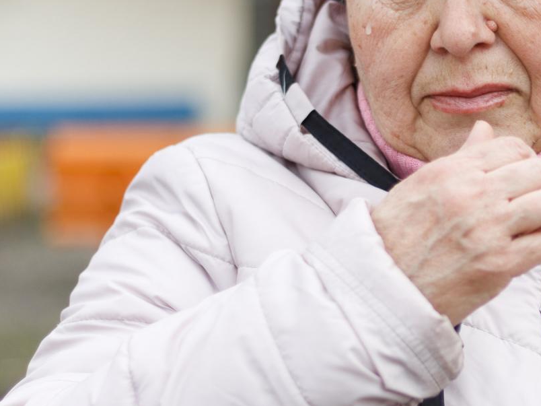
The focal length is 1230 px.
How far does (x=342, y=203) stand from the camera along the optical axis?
168 cm

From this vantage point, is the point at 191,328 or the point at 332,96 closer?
the point at 191,328

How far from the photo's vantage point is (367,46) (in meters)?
1.69

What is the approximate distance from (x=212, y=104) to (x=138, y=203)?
41.4 feet

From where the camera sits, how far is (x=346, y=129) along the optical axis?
5.76ft

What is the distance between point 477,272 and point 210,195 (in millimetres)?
456

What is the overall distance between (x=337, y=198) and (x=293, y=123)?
128mm

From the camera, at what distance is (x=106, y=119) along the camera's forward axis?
1388 centimetres

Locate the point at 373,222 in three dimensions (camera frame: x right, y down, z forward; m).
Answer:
(0.12, 0.02, 1.40)

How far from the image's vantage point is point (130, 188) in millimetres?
1783

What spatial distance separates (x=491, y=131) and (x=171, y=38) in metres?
12.6

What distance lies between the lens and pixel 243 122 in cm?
181

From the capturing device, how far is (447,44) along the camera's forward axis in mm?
1601

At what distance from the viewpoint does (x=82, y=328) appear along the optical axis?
1.60 metres

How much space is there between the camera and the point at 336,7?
1.88m

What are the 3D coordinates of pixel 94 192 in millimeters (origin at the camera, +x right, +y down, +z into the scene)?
(-1360, -84, 9783)

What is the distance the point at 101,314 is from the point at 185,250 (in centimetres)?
14

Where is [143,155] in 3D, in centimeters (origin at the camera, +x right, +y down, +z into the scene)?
(-97, -37, 958)

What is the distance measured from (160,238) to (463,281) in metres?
0.47
